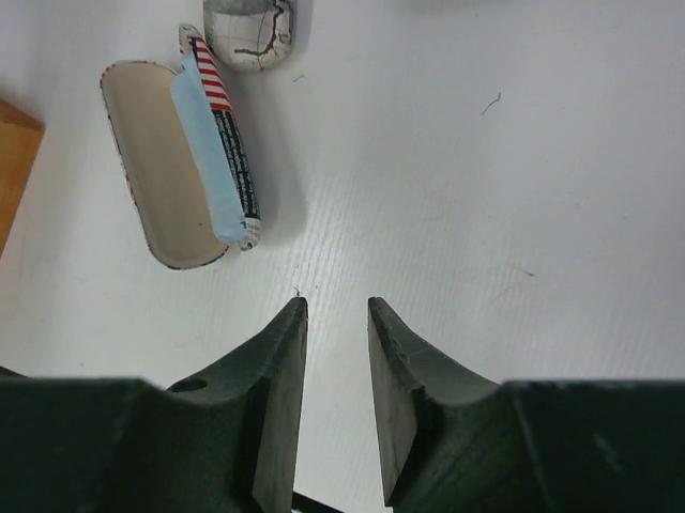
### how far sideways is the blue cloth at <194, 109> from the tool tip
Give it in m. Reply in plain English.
To line the gripper up with the blue cloth at <194, 109>, it needs to move 0.107 metres to the left.

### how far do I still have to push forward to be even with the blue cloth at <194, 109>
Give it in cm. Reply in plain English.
Along where the gripper points, the separation between its tips and the blue cloth at <194, 109> is 19.7 centimetres.

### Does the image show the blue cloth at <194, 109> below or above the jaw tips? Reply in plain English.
In the image, the blue cloth at <194, 109> is above the jaw tips.

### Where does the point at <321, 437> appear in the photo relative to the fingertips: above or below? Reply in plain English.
The point at <321, 437> appears below the fingertips in the photo.

